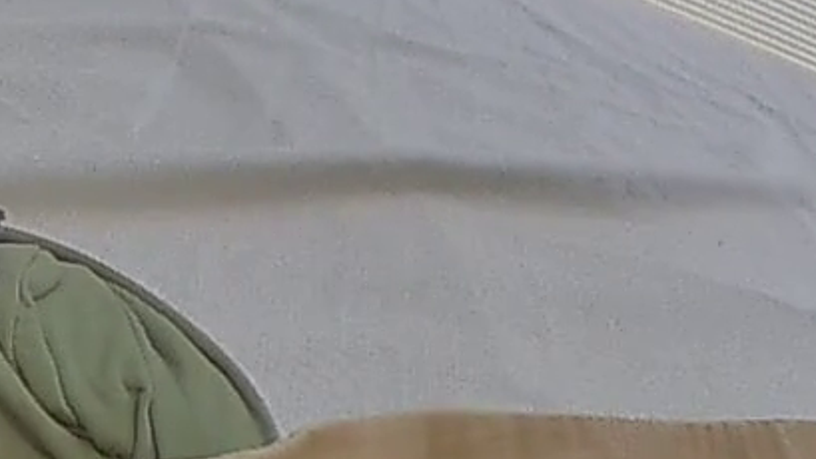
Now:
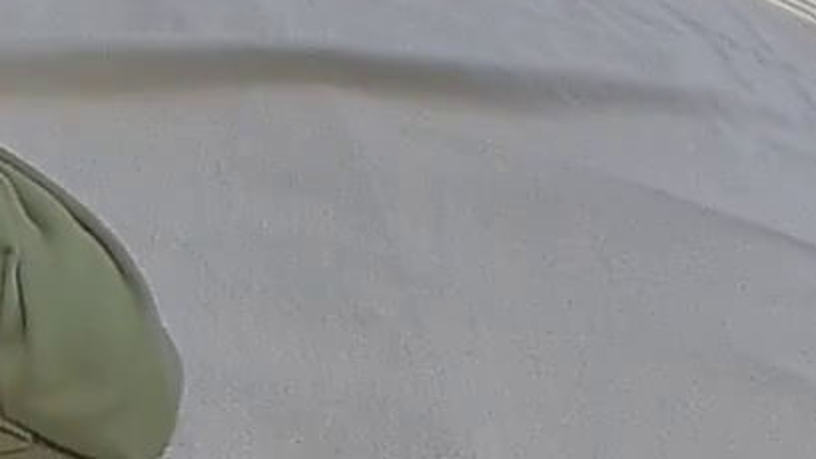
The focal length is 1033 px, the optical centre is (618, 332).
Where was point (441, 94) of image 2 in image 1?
[535, 197]
